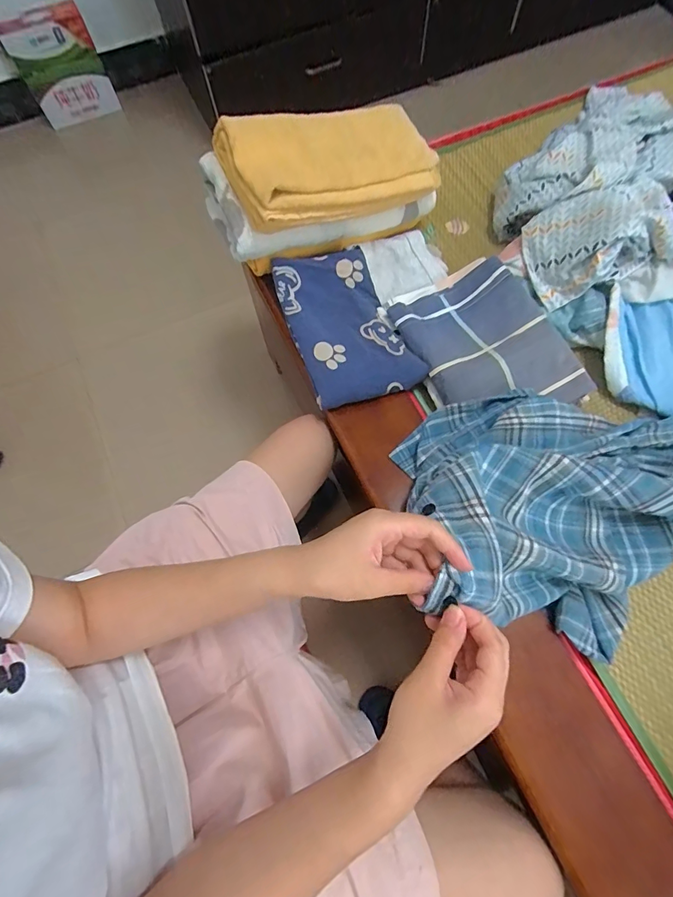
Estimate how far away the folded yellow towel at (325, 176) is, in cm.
60.1
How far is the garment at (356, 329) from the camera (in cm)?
60.6
